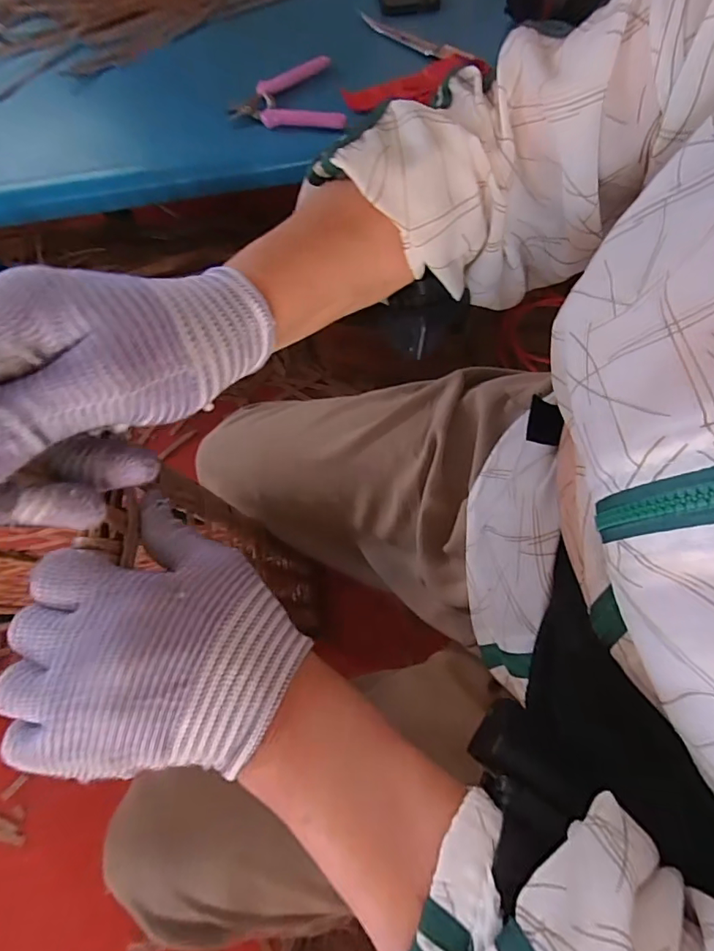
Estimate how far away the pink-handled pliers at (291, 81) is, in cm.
55.7
